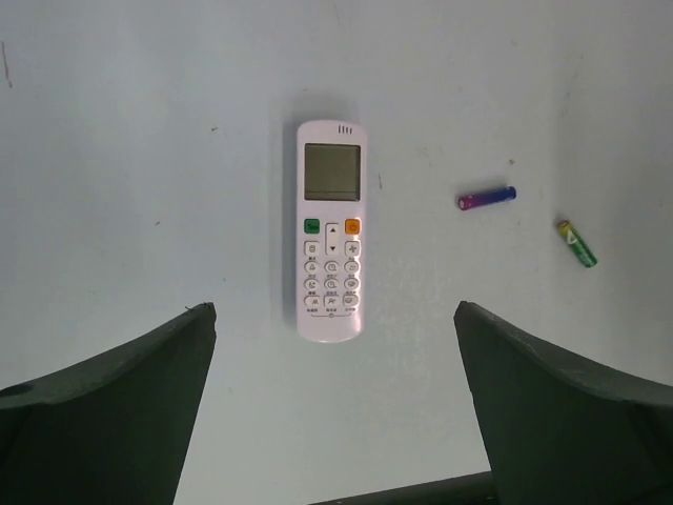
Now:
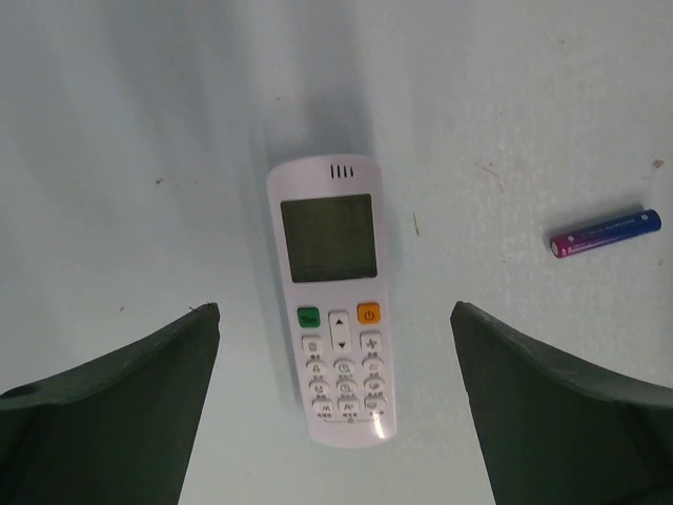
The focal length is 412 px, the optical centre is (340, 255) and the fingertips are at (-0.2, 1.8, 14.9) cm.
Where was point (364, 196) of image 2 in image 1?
[356, 146]
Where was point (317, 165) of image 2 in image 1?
[330, 124]
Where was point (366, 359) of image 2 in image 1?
[347, 262]
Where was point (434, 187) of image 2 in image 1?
[392, 159]
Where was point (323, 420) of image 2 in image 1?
[310, 314]
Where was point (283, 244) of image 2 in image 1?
[302, 172]
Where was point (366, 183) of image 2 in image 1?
[359, 139]
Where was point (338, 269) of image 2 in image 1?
[336, 193]
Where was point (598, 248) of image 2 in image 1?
[484, 207]
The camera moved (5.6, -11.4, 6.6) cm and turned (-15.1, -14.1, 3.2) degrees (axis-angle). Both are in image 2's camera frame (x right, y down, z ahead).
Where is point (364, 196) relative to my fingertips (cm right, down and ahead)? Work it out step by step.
Match in image 1: (356, 146)
Lens distortion: small
With the camera's turn undone = (356, 146) rotated by (15.1, 14.1, -3.2) degrees = (459, 6)
Shift in y = 6 - 196 = -190 px
Pixels from centre = 6 - 255 = -249 px
Depth = (focal length * move down - pixels from centre * move ahead) / shift = (412 * (-11.4) - (-249) * 6.6) / (-190) = (-4696.8 - (-1643.4)) / (-190) = -3053.4 / (-190) = 16.1 cm
Right of the camera = (x - centre x) * depth / focal length = (364 - 340) * 16.1 / 412 = 0.9 cm
Down from the camera = (y - centre y) * depth / focal length = (196 - 255) * 16.1 / 412 = -2.3 cm
Offset = (right, down, depth) - fingertips = (0.9, -2.3, 16.1) - (-0.2, 1.8, 14.9) = (1.1, -4.1, 1.2) cm
Between the fingers? no
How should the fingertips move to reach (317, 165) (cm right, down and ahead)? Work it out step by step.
Match in image 1: (330, 124)
Lens distortion: small
With the camera's turn undone = (330, 124) rotated by (15.1, 14.1, -3.2) degrees = (427, -18)
Shift in y = -18 - 165 = -183 px
Pixels from centre = -18 - 255 = -273 px
Depth = (focal length * move down - pixels from centre * move ahead) / shift = (412 * (-11.4) - (-273) * 6.6) / (-183) = (-4696.8 - (-1801.8)) / (-183) = -2895 / (-183) = 15.8 cm
Right of the camera = (x - centre x) * depth / focal length = (317 - 340) * 15.8 / 412 = -0.9 cm
Down from the camera = (y - centre y) * depth / focal length = (165 - 255) * 15.8 / 412 = -3.5 cm
Offset = (right, down, depth) - fingertips = (-0.9, -3.5, 15.8) - (-0.2, 1.8, 14.9) = (-0.7, -5.3, 0.9) cm
Between the fingers? no
